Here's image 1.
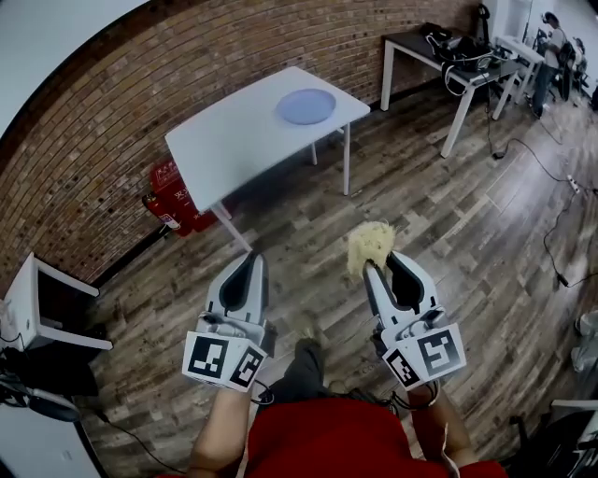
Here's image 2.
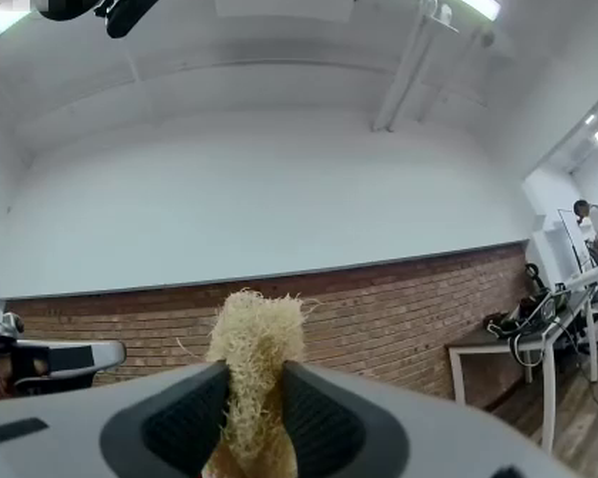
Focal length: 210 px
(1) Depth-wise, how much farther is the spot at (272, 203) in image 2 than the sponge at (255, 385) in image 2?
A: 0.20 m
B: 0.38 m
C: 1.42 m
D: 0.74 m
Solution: C: 1.42 m
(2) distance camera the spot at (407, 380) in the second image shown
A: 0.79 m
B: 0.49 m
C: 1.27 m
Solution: C: 1.27 m
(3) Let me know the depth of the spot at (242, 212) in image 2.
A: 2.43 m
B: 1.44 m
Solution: B: 1.44 m
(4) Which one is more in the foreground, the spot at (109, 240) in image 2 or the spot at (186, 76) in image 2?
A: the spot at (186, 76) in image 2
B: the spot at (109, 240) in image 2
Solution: B: the spot at (109, 240) in image 2
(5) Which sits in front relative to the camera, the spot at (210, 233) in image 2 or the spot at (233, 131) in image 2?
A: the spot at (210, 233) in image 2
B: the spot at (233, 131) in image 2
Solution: A: the spot at (210, 233) in image 2
